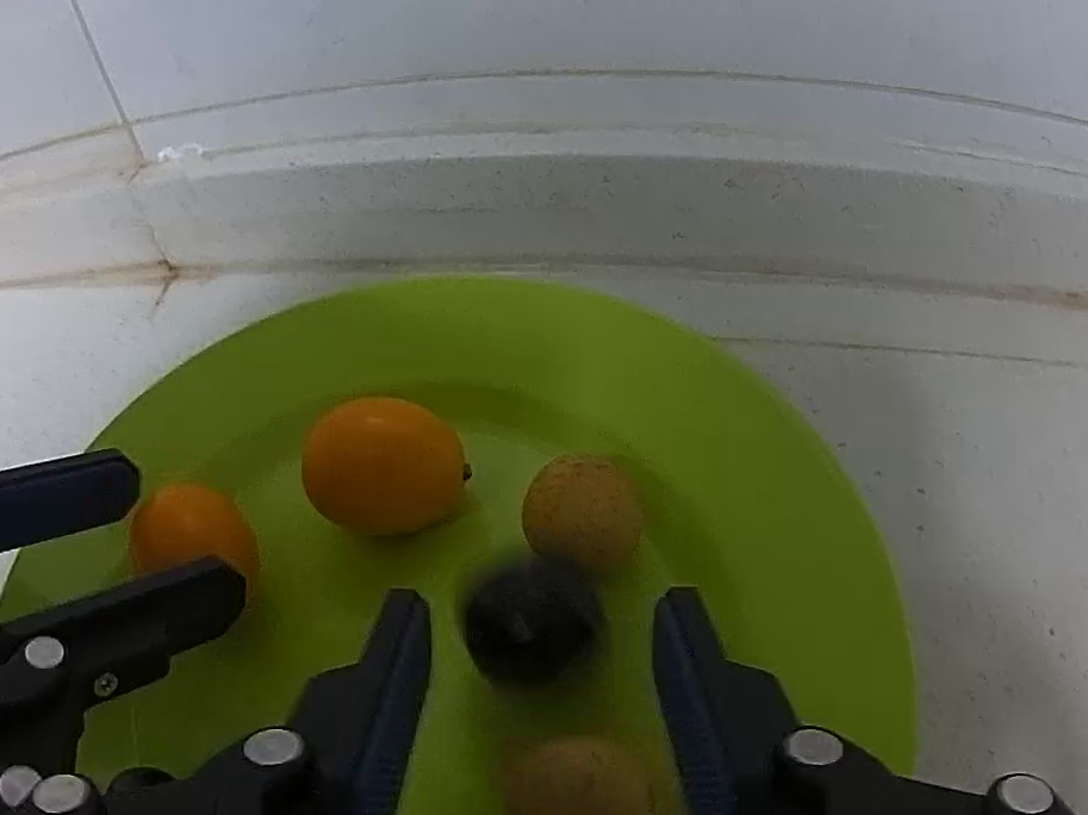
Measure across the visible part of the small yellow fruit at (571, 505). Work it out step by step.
True size ≈ 2.6 cm
Opposite edges: (526, 490), (642, 531)
Size in the image = √((642 - 526)² + (531 - 490)²) = 123 px
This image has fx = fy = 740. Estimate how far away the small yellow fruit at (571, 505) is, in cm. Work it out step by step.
Depth = focal length × true size / size in the image = 740 × 2.6 / 123 = 15.6 cm
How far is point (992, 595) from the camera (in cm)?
15.1
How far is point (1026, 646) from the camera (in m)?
0.141
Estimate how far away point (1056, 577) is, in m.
0.151
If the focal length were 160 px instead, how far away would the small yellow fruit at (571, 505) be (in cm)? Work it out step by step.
Depth = focal length × true size / size in the image = 160 × 2.6 / 123 = 3.4 cm
